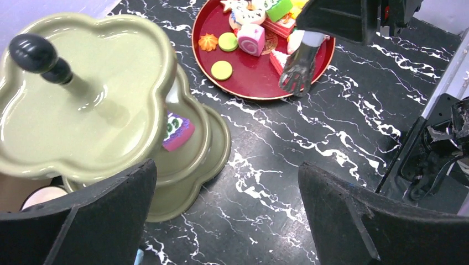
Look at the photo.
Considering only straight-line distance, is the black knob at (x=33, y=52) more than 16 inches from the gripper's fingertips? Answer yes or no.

No

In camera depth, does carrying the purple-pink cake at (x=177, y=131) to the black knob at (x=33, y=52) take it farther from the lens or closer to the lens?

closer

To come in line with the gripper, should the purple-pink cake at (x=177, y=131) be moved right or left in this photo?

right

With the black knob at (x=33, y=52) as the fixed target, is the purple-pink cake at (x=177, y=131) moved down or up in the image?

up

